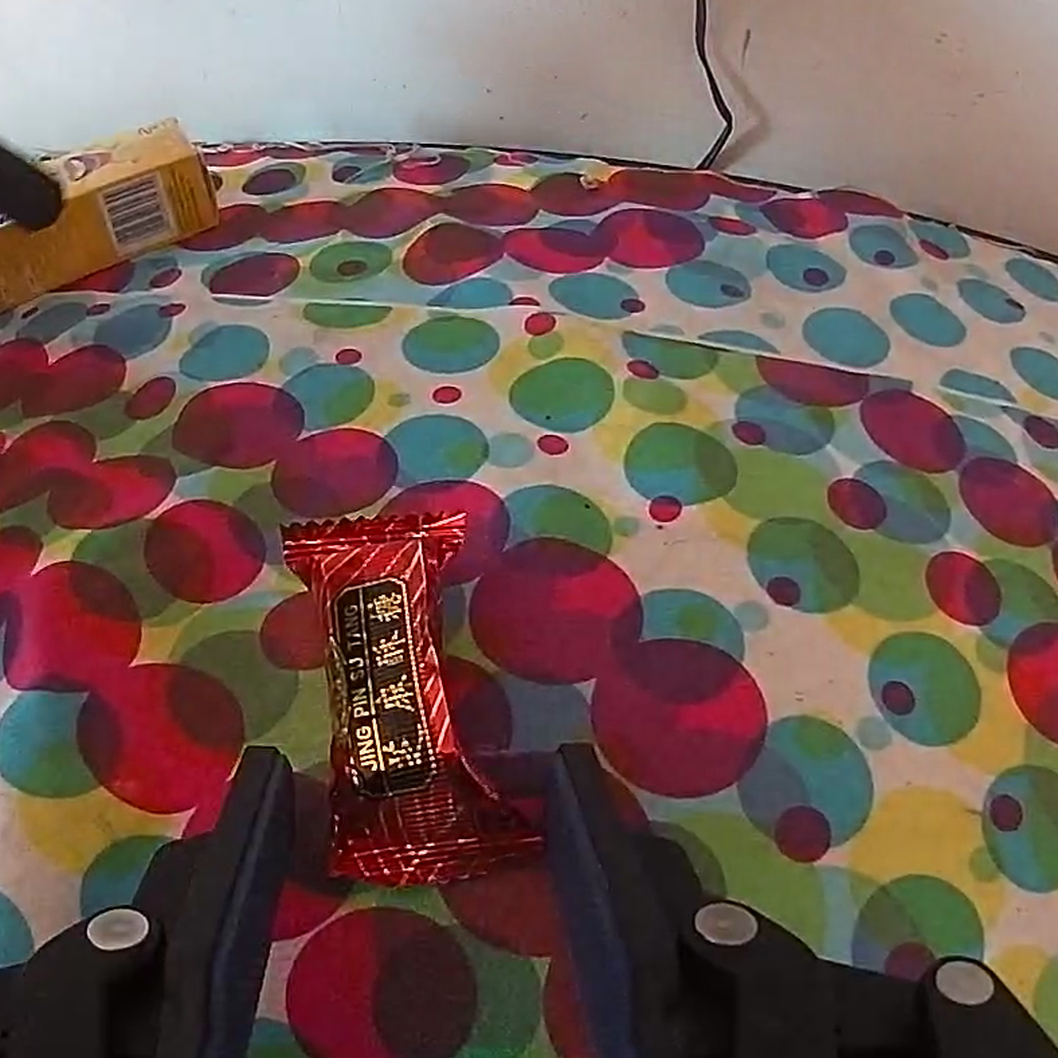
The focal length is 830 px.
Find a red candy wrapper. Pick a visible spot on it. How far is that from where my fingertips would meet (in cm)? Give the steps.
Where the fingertips would meet: at (419, 788), depth ~ 12.9 cm
Red candy wrapper: at (399, 708), depth ~ 12.2 cm
Ahead = object depth - fingertip depth = 12.2 - 12.9 = -0.7 cm
Right of the fingertips ~ -0.3 cm
Down from the fingertips ~ -1.5 cm
Distance = sqrt(ahead**2 + right**2 + down**2) = sqrt((-0.7)**2 + (-0.3)**2 + (-1.5)**2) = 1.7 cm
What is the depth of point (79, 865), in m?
0.123
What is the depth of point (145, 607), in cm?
16.0
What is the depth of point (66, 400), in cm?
21.0
